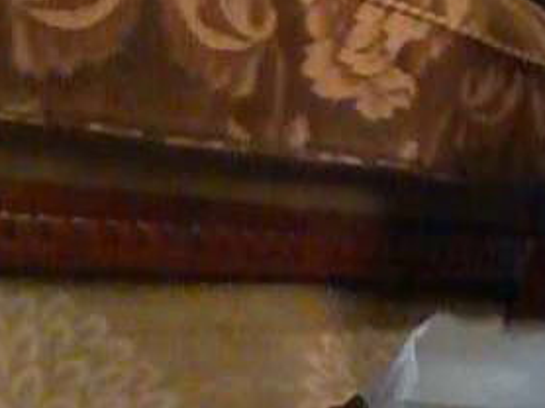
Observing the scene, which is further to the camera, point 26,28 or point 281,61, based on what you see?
point 281,61

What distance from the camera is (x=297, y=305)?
1.060 m

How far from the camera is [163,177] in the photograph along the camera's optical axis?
0.857 metres

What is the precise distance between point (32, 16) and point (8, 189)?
8.39 inches

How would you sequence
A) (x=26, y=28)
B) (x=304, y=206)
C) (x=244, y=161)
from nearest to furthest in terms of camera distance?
(x=26, y=28) → (x=244, y=161) → (x=304, y=206)

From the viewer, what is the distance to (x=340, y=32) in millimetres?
775

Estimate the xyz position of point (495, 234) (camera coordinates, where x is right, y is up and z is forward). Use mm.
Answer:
(434, -44, 1203)

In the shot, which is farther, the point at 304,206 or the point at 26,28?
the point at 304,206

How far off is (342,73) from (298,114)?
6.9 centimetres

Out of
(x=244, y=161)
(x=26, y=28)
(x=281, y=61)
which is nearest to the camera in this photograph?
(x=26, y=28)

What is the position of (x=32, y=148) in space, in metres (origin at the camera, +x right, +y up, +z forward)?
(-0.275, 0.049, 0.766)

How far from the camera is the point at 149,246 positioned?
877mm

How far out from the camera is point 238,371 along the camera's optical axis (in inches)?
35.70

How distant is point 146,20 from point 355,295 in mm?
601

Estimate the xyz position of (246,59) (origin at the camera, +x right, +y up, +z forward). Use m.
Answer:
(-0.028, 0.122, 0.728)

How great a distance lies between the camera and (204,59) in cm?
70.7

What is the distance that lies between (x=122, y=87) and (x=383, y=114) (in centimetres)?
34.2

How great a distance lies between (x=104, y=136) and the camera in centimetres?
69.5

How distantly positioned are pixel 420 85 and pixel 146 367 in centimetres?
46.2

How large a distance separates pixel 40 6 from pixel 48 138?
6.89 inches

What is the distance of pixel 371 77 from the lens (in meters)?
0.814

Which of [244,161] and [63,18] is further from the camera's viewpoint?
[244,161]

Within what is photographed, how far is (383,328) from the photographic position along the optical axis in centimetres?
109.7
